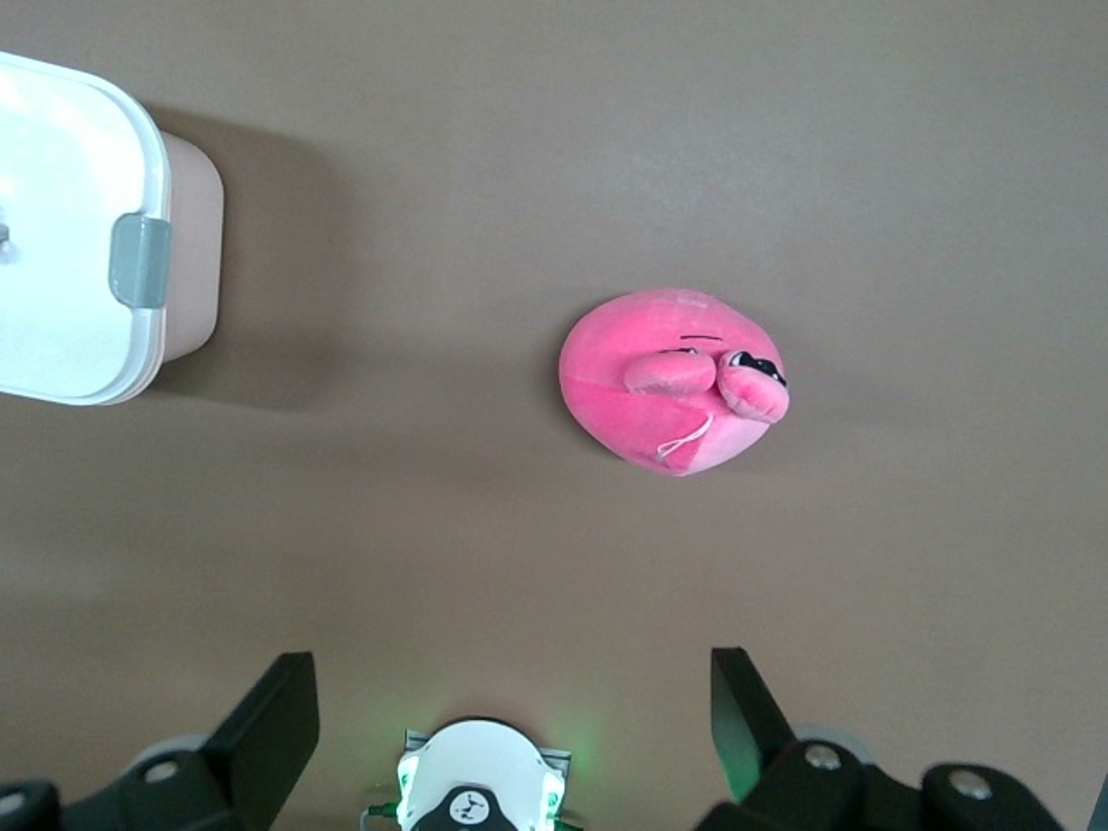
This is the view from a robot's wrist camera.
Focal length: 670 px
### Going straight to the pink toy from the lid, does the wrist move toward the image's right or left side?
right

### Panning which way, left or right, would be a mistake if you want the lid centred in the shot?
right

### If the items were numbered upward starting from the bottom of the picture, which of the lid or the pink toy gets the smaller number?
the pink toy

